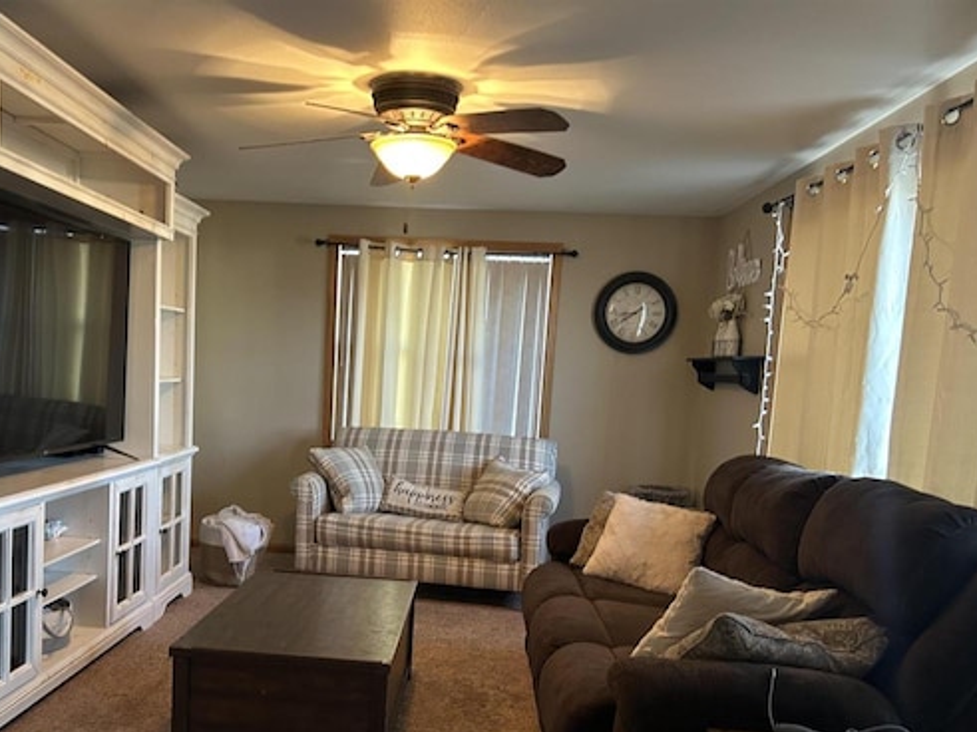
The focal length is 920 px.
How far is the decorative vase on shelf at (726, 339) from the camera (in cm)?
502.7
